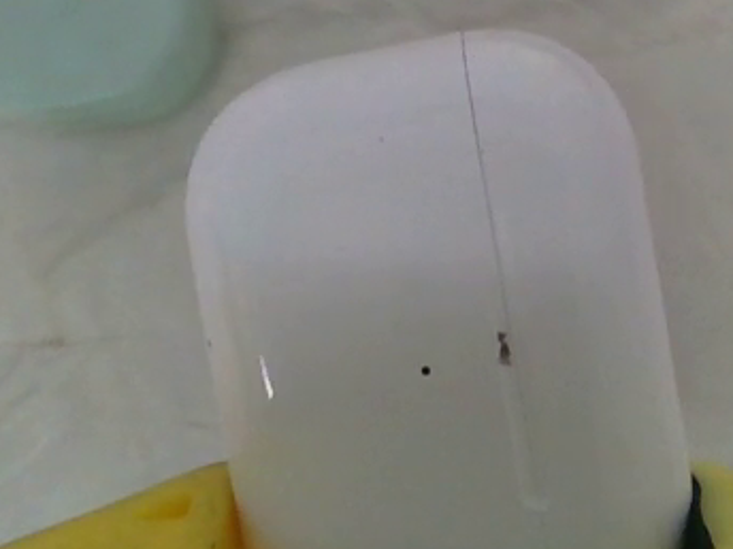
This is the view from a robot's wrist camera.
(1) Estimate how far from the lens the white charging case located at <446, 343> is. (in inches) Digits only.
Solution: 2.9
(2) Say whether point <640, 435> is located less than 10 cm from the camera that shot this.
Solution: yes
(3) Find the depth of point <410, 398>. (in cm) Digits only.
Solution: 7.5
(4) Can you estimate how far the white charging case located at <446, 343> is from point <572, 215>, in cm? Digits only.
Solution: 1.6
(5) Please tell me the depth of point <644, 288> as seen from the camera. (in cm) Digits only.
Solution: 7.4
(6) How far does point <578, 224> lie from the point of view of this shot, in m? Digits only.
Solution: 0.071
